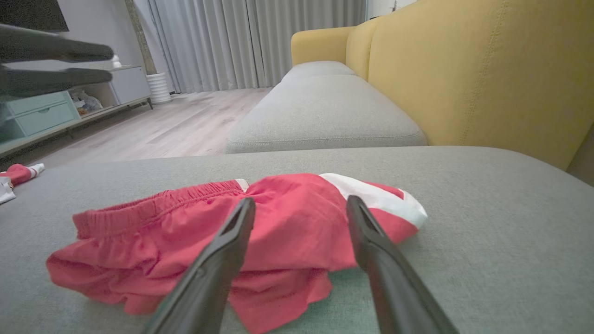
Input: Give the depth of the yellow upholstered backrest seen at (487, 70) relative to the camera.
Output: 17 in.
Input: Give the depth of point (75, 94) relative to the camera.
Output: 80 in.
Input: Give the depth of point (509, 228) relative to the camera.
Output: 9 in.
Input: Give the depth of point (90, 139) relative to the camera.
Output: 74 in.
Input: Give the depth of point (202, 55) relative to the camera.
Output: 131 in.
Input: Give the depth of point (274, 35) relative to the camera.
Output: 124 in.
